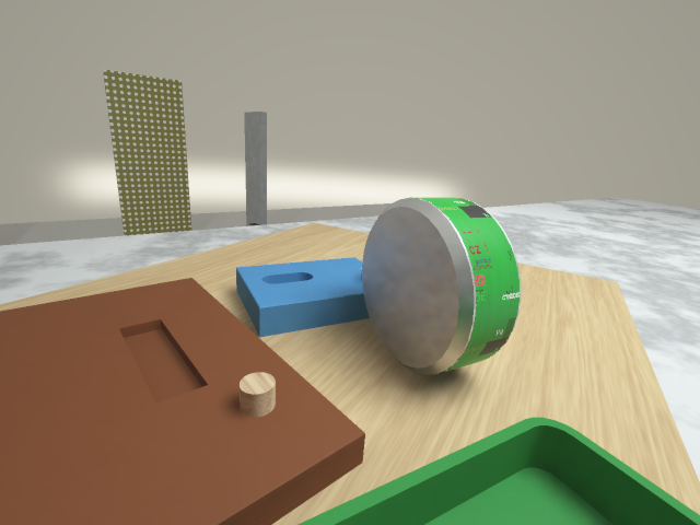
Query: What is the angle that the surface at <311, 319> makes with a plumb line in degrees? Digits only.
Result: 0
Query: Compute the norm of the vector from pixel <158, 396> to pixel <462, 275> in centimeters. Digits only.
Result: 12.8
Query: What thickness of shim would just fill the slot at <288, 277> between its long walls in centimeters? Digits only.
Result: 1.6
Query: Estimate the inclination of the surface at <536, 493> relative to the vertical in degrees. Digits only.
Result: 90
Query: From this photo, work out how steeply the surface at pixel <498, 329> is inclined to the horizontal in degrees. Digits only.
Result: 83
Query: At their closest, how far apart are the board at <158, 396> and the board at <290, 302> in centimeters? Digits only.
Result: 1.1
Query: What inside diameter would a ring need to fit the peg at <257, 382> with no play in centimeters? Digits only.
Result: 1.3
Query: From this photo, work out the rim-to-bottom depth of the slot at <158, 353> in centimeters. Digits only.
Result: 0.6
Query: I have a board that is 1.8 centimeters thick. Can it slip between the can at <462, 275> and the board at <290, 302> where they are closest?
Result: no
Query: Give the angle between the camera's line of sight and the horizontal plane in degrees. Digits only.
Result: 18
